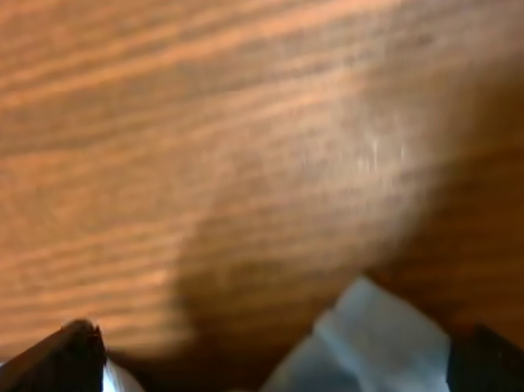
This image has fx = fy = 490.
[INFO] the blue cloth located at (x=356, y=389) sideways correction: 1.8 cm right.
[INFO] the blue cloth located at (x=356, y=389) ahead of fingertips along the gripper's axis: 0.7 cm.
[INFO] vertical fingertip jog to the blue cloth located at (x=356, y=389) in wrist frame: 1.8 cm down.
